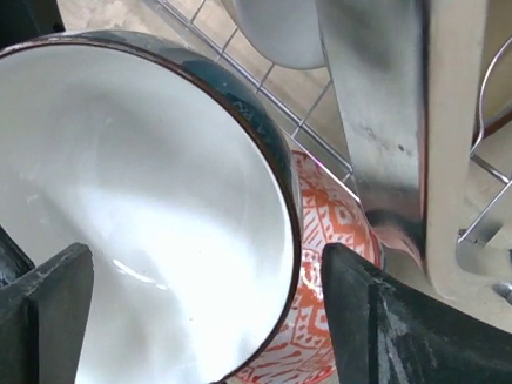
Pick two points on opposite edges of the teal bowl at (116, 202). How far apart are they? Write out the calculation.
True size ≈ 10.4 cm
Edges: (37, 39), (237, 369)
Size in pixels = sqrt((237 - 37)^2 + (369 - 39)^2) = 386 px
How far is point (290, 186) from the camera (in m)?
0.13
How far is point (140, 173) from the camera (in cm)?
15.5
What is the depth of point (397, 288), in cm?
10.5
